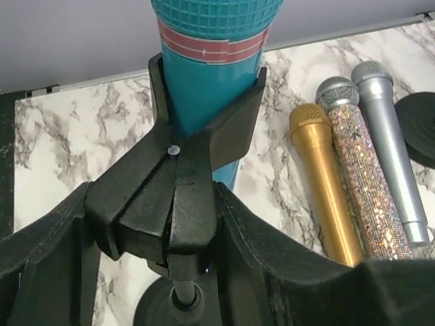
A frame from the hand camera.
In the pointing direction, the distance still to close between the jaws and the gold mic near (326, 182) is 15.0 cm.
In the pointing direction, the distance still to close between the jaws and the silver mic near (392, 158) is 17.6 cm.
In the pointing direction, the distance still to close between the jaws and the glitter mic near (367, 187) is 14.0 cm.
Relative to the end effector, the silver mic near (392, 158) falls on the right.
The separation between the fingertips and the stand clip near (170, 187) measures 3.5 cm.
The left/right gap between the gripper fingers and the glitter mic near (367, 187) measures 21.2 cm right.
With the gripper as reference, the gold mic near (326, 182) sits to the right.
